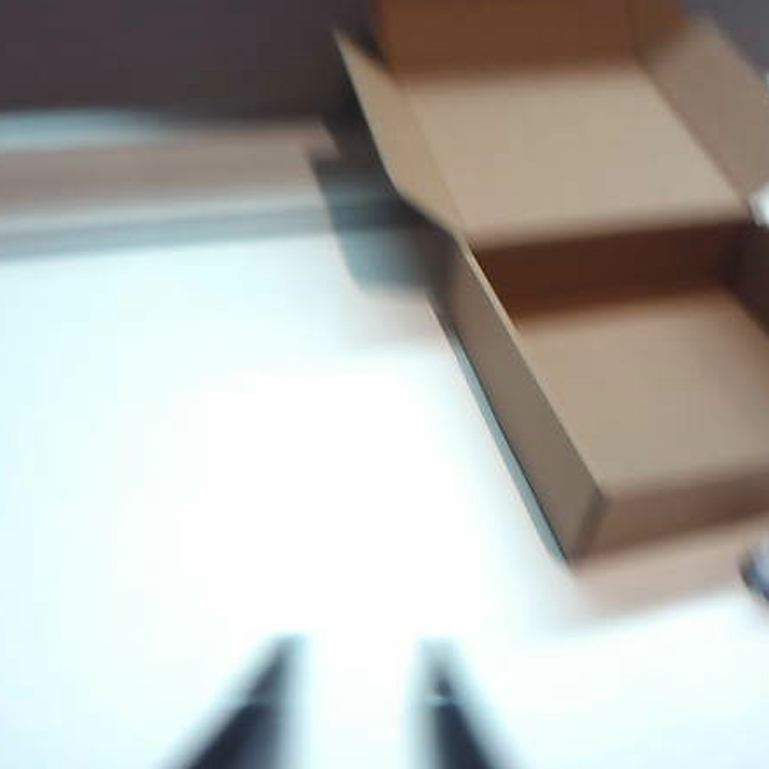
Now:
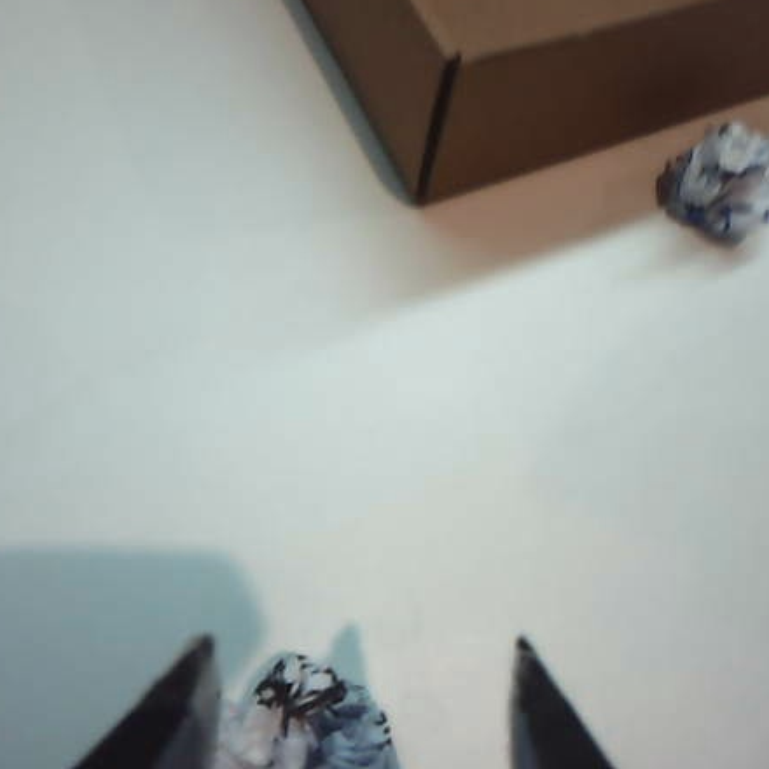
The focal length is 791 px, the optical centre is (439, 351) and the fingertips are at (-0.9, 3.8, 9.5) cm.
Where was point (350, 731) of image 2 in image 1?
out of view
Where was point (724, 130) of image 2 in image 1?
out of view
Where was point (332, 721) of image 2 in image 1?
out of view
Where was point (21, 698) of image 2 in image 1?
out of view
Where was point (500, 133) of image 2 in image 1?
[628, 523]
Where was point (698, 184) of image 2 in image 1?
out of view
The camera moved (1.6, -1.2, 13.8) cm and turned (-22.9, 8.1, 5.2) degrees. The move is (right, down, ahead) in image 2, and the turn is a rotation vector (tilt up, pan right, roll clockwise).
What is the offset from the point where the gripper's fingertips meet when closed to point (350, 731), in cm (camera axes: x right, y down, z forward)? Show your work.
Same point in image 1: out of view, so can't triangulate
Depth ~ 17.1 cm
Right of the camera = (x - centre x) * depth / focal length = (350 - 439) * 17.1 / 791 = -1.9 cm
Down from the camera = (y - centre y) * depth / focal length = (731 - 351) * 17.1 / 791 = 8.2 cm
Offset = (right, down, depth) - fingertips = (-1.9, 8.2, 17.1) - (-0.9, 3.8, 9.5) = (-1.0, 4.4, 7.6) cm
Would the fingertips close on that exact spot? no
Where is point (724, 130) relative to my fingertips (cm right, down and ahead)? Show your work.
Same point in image 1: out of view, so can't triangulate
Depth ~ 25.2 cm
Right of the camera = (x - centre x) * depth / focal length = (724 - 439) * 25.2 / 791 = 9.1 cm
Down from the camera = (y - centre y) * depth / focal length = (130 - 351) * 25.2 / 791 = -7.0 cm
Offset = (right, down, depth) - fingertips = (9.1, -7.0, 25.2) - (-0.9, 3.8, 9.5) = (10.0, -10.8, 15.7) cm
Would the fingertips close on that exact spot? no
